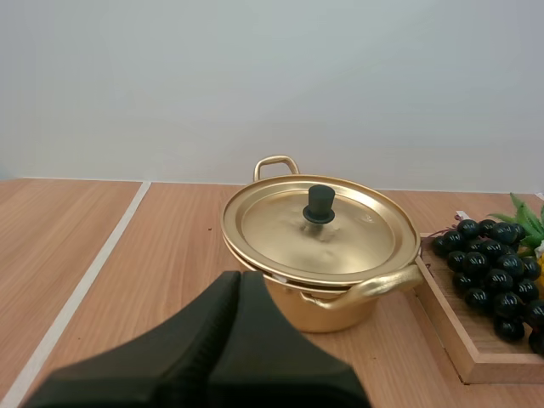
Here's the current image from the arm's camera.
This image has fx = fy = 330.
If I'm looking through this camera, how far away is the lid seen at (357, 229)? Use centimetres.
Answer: 28.4 cm
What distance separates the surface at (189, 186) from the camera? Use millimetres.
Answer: 485 mm
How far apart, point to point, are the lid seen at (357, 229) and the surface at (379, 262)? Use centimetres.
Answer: 4.1 cm
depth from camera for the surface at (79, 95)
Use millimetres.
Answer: 423 mm
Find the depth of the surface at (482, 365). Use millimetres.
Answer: 236 mm
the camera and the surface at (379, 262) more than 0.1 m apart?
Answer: yep
